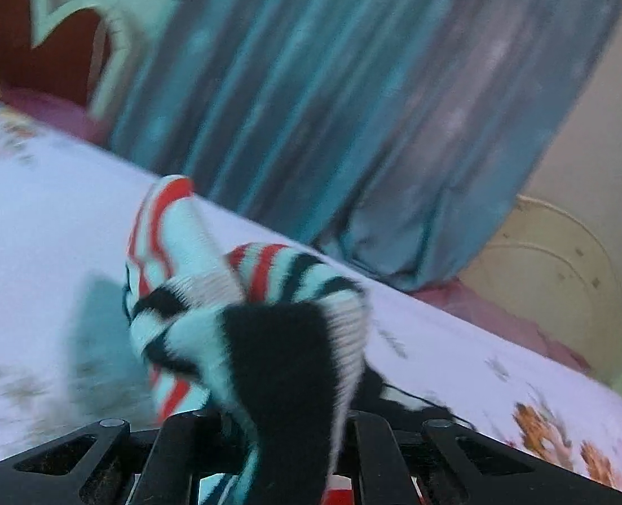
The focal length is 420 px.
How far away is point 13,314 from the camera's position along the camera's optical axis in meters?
0.214

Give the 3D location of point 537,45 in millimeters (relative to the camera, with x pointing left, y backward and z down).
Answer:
(-927, -1386, -858)

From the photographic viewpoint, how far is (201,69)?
54.33 inches

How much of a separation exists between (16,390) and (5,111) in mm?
449

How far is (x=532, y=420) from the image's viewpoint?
481 millimetres

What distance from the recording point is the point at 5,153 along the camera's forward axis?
14.04 inches

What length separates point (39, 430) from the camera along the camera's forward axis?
0.159 meters

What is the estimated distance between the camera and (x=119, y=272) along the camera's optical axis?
31.0 cm

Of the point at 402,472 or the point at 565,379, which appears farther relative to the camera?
the point at 565,379

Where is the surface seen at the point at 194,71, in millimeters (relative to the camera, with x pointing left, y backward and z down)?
(404, -1383, -661)

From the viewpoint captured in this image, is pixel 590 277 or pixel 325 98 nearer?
pixel 325 98

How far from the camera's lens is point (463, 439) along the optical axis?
85 mm

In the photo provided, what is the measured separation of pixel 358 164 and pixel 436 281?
57.1 centimetres

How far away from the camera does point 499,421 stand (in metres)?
0.434

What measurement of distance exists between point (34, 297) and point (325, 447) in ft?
0.787

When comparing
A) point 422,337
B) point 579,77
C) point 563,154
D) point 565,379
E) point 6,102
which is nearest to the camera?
point 422,337

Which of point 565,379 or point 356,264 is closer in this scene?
point 565,379

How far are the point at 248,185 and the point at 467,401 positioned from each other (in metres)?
1.273

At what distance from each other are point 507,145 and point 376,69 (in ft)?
1.952

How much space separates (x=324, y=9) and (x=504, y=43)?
2.304 ft

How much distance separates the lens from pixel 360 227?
5.246 feet

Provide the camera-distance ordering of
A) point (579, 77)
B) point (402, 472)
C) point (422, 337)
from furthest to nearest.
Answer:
point (579, 77) → point (422, 337) → point (402, 472)

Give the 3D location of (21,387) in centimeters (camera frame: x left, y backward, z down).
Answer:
(15.1, -17.4, 6.8)
